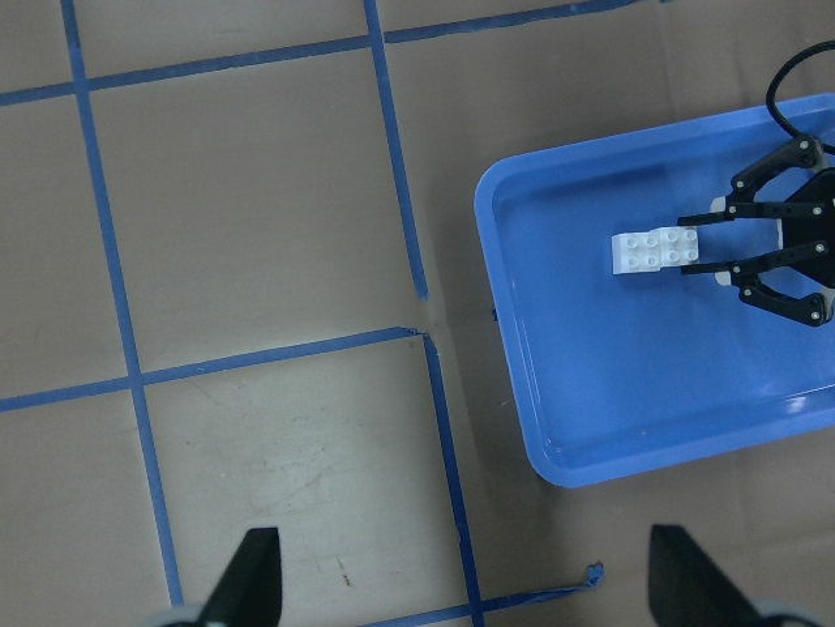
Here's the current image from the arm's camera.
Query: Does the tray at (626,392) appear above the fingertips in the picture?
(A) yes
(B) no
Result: (A)
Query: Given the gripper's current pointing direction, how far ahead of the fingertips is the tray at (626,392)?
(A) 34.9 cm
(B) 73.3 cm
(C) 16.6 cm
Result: (A)
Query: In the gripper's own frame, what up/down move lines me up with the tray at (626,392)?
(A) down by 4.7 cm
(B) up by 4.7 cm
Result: (A)
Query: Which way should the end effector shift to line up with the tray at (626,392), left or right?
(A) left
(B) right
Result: (B)
